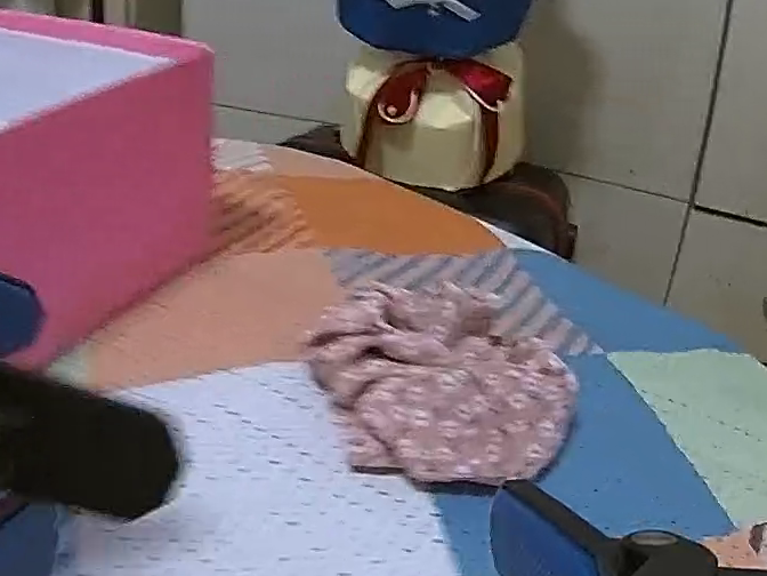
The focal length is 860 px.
Does the crumpled pink floral fabric scrunchie at pixel (442, 392) have a width larger than 7 centimeters? Return a boolean.
True
So how far away from us is the open pink cardboard box at pixel (65, 198) in this picture? Measure in centimeters.
33.6 centimeters
In three-dimensional space, how far apart are the crumpled pink floral fabric scrunchie at pixel (442, 392) and the open pink cardboard box at pixel (65, 198)? Measure in centimeters.
16.6 centimeters
What depth would a depth sensor at the camera report for the crumpled pink floral fabric scrunchie at pixel (442, 392)? Measure in centimeters.
29.7 centimeters
